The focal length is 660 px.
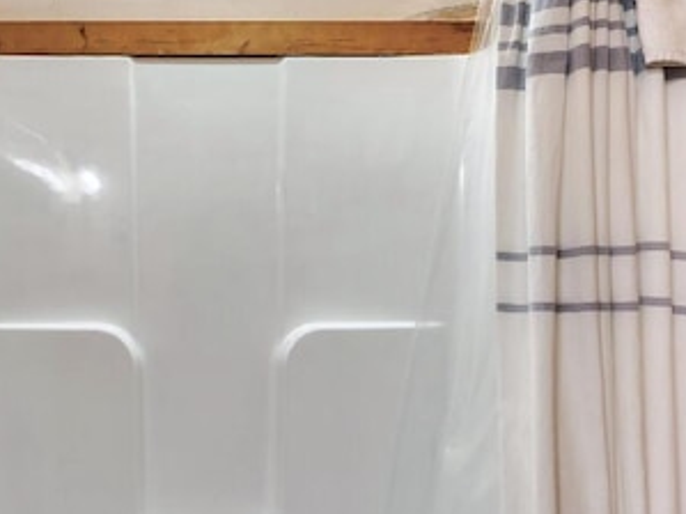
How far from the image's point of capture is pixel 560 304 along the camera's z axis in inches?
39.8

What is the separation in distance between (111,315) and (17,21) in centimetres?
72

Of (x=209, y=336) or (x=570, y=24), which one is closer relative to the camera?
(x=570, y=24)

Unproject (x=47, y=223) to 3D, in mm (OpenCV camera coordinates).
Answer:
(-675, -76, 1392)

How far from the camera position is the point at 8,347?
4.46 feet

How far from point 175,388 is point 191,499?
0.83 ft

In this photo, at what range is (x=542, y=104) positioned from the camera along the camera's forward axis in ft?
3.28

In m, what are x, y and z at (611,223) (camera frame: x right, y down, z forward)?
(0.35, -0.04, 1.01)

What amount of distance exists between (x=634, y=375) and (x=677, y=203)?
24cm

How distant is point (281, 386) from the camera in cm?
150

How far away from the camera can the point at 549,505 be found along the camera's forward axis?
0.99 m

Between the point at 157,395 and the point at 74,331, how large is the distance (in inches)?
9.4

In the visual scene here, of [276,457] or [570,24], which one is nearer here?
[570,24]

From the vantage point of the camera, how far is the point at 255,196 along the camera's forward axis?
1514 mm

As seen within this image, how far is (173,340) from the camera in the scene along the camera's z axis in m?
1.46

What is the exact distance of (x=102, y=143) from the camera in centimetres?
142

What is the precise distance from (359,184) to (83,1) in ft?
2.54

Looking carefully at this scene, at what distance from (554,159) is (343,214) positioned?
624 mm

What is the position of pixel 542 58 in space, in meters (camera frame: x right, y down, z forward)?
(0.26, -0.28, 1.00)

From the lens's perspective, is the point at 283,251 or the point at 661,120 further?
the point at 283,251

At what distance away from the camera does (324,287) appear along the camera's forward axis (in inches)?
60.7
